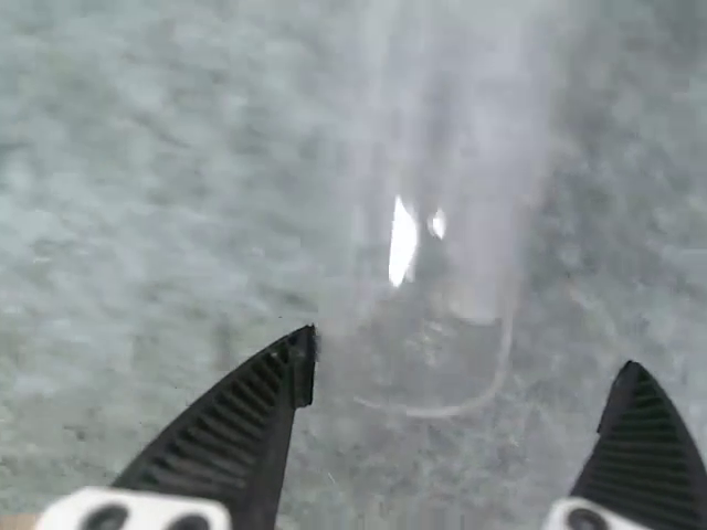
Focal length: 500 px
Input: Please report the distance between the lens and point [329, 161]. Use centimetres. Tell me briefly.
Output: Point [329, 161] has a depth from the camera of 11.8 centimetres.
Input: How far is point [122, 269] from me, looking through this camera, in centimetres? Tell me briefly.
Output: Relative to the camera, point [122, 269] sits at a depth of 12.4 centimetres.
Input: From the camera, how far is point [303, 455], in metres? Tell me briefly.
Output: From where the picture was taken, point [303, 455] is about 0.144 metres away.
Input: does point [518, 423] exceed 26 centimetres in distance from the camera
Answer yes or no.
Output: no
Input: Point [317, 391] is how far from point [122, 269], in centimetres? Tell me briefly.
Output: The distance of point [122, 269] from point [317, 391] is about 5.9 centimetres.
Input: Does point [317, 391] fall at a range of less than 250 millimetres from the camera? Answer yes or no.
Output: yes
